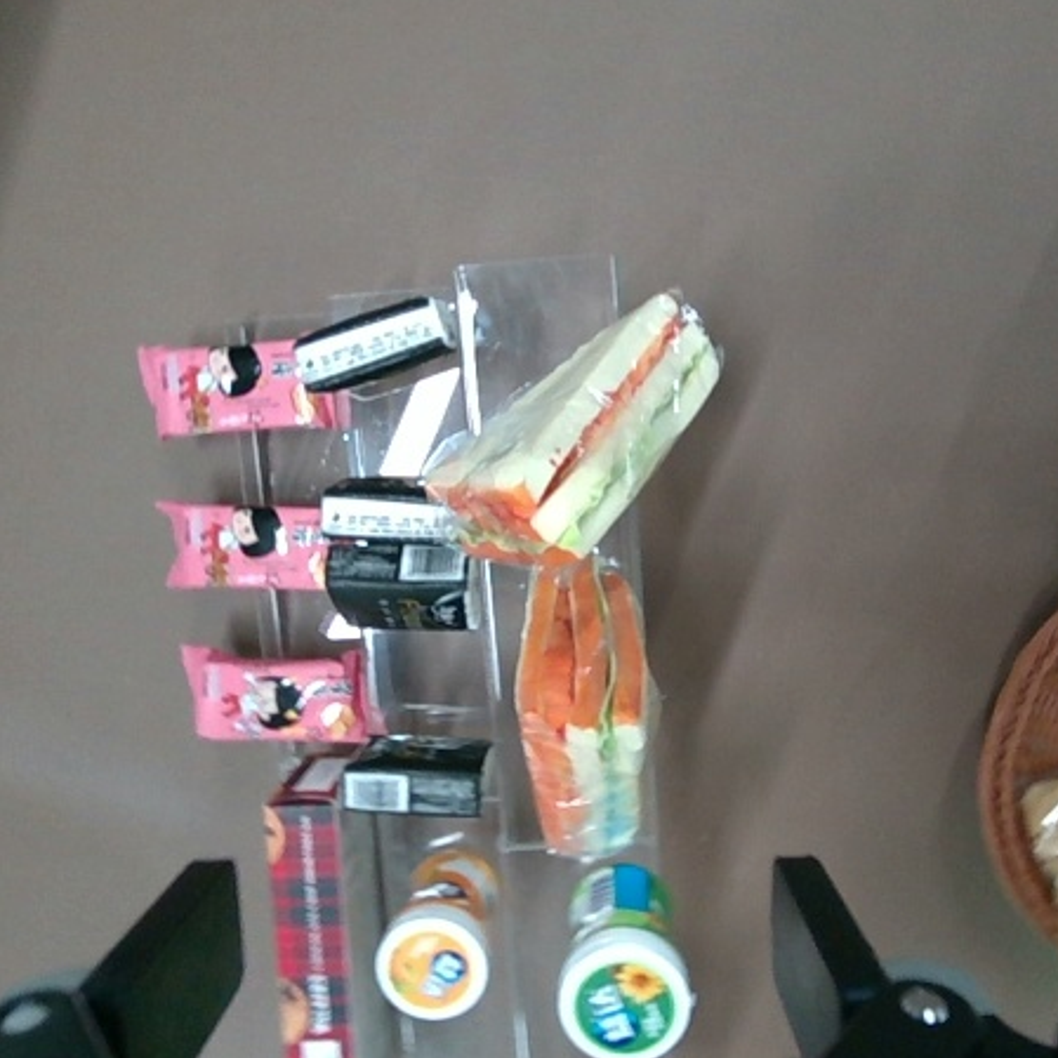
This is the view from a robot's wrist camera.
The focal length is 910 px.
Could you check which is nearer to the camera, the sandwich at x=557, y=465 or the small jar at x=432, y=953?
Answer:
the sandwich
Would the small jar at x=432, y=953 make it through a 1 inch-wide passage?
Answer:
no
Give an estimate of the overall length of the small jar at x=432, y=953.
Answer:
3.6 inches
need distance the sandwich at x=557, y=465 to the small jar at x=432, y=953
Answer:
10.4 inches
